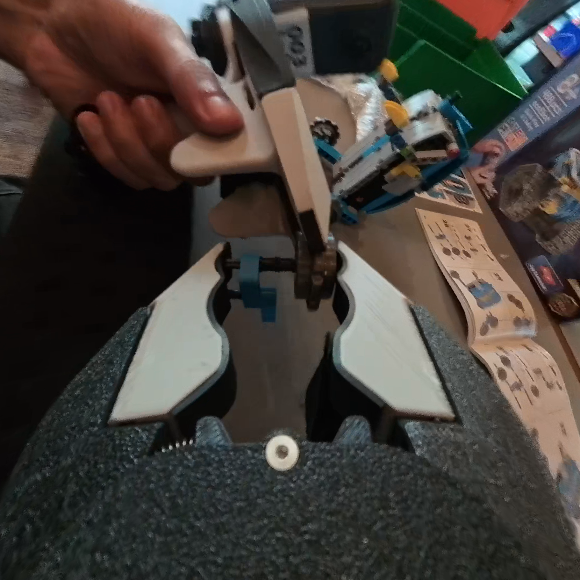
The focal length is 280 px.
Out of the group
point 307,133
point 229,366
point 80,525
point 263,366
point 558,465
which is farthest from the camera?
point 558,465

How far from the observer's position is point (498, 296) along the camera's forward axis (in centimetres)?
34.6

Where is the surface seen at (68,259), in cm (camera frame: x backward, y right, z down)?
(-15.8, -12.7, -1.8)

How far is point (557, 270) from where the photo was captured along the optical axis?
1.341 ft

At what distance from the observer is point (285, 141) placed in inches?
4.09

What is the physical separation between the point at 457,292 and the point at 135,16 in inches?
14.05

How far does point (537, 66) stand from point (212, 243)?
2.338m

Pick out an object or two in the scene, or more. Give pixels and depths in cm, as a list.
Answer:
- blue connector (253, 291): 12.3 cm
- open instruction booklet (494, 300): 33.9 cm
- printed box (567, 209): 38.7 cm
- grey gear (315, 274): 11.4 cm
- green bin (440, 57): 36.3 cm
- black axle (277, 261): 12.2 cm

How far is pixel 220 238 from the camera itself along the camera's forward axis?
0.756 feet

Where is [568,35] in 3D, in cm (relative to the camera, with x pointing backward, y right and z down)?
(-151.8, 156.6, -143.8)

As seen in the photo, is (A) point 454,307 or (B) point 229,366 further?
(A) point 454,307

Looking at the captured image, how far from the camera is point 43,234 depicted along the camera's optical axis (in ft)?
0.515

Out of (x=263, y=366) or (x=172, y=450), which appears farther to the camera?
(x=263, y=366)

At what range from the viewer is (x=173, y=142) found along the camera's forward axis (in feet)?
0.476

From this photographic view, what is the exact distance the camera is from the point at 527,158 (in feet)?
1.372

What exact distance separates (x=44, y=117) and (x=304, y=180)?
1307 millimetres

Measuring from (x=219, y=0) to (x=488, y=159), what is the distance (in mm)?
490

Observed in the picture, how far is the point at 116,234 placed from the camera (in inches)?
6.91
